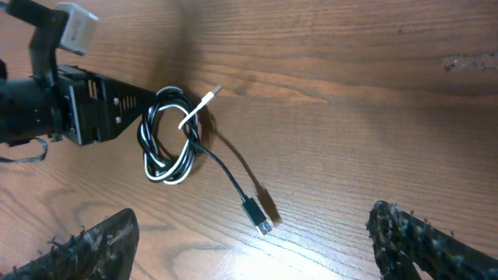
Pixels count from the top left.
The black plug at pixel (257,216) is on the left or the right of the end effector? right
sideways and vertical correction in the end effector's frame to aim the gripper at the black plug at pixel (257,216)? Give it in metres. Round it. 0.01 metres to the right, then 0.11 metres down
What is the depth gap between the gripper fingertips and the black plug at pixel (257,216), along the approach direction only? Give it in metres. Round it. 0.14 metres
